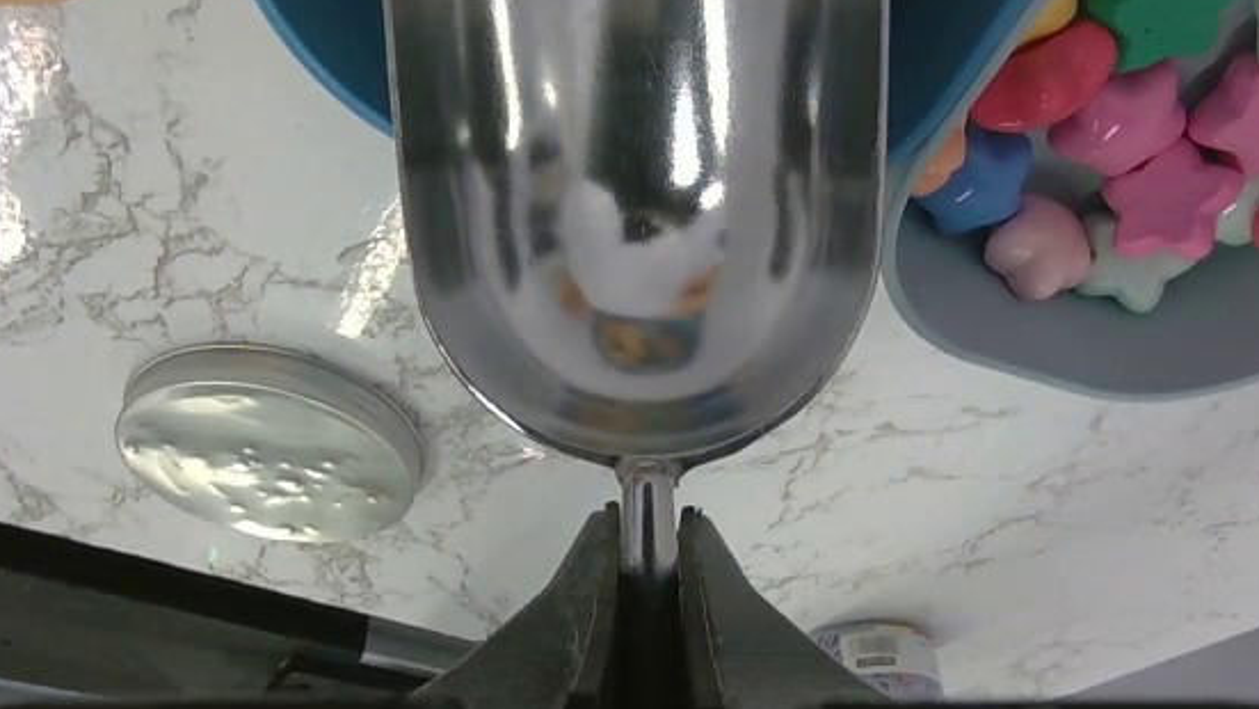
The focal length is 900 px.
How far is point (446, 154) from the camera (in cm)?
10.2
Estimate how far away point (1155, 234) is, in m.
0.171
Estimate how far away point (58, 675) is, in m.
0.408
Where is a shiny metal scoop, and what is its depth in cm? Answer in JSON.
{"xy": [636, 46], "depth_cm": 9.4}
